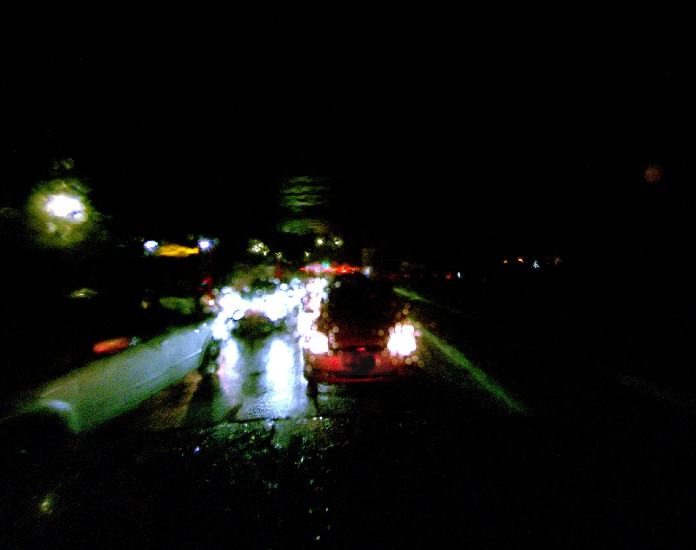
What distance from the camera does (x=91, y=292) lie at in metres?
12.6

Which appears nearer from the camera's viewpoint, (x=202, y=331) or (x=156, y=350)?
(x=156, y=350)

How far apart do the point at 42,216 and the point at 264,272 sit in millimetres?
9505

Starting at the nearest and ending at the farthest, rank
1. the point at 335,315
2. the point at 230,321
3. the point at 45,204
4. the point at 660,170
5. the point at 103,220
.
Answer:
the point at 660,170 → the point at 335,315 → the point at 230,321 → the point at 45,204 → the point at 103,220

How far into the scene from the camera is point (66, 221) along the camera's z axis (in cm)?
1168

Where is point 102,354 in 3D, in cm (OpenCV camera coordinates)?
(-252, 81, 290)

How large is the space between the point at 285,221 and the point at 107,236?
8.72m

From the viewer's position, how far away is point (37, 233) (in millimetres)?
10660

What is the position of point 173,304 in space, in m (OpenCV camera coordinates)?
(-2.51, 0.43, 4.03)

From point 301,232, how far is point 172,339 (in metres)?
19.1

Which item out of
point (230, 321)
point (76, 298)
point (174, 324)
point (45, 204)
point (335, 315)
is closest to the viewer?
point (174, 324)

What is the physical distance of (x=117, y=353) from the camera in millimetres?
2719

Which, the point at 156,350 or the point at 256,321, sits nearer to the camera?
the point at 156,350

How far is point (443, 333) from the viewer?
6.60 metres

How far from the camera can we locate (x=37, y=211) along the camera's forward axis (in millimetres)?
10615

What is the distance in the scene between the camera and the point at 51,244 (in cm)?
1107

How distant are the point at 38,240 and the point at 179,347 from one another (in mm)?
11838

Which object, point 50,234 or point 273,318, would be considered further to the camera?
point 50,234

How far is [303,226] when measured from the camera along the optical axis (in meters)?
19.0

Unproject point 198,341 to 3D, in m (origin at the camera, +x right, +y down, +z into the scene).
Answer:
(-2.22, 0.98, 4.12)

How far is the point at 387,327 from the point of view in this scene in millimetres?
4098

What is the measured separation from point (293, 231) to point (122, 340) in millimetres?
18722

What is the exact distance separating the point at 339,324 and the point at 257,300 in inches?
186
